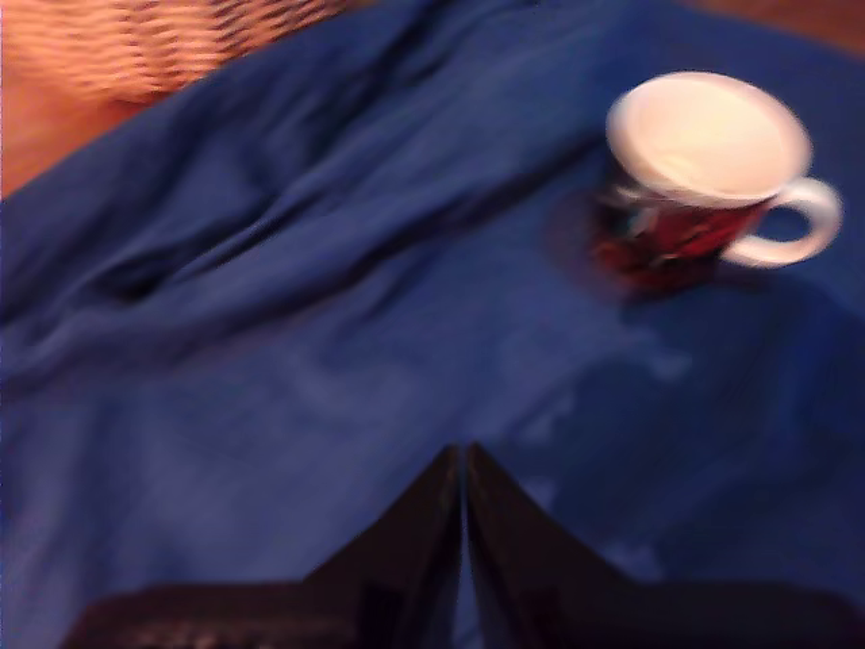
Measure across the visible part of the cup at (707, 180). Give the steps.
Real size ≈ 9.1 cm
Endpoints: (685, 72), (724, 260)
Apparent size = √((724 - 685)² + (260 - 72)²) = 192 px
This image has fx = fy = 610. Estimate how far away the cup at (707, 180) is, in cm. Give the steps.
Distance from the camera = focal length × real size / apparent size = 610 × 9.1 / 192 = 28.9 cm
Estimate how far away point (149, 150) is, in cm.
30.1
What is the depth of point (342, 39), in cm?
34.8
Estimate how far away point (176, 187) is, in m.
0.31
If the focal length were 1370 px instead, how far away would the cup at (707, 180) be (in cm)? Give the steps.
Distance from the camera = focal length × real size / apparent size = 1370 × 9.1 / 192 = 64.9 cm
